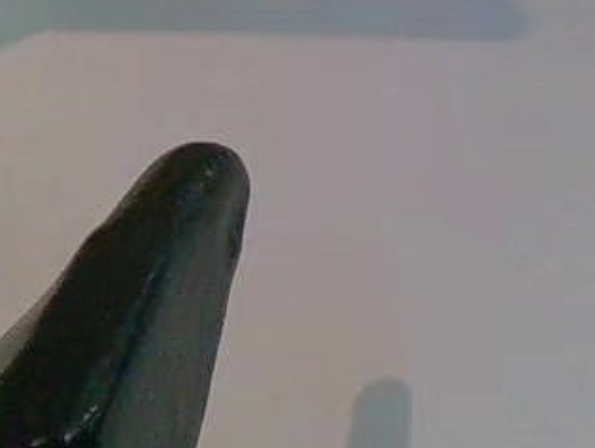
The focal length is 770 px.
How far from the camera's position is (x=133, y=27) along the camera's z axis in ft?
1.16

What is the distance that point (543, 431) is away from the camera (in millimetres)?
186

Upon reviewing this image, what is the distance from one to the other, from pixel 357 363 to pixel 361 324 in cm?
1.4

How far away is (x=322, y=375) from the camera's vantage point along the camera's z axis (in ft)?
0.65

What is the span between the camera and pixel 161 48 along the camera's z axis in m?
0.34

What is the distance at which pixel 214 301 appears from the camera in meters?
0.09

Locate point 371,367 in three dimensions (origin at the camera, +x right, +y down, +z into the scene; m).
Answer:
(0.019, 0.036, 0.201)

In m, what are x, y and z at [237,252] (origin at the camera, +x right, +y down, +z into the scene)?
(-0.008, 0.004, 0.106)

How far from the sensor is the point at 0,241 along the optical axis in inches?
9.30

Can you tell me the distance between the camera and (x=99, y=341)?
0.07m

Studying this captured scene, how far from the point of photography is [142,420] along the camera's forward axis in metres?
0.07

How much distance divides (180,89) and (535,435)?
0.633 feet

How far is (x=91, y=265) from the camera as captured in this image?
75mm

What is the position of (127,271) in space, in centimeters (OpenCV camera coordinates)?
(-1.5, 0.4, 7.4)
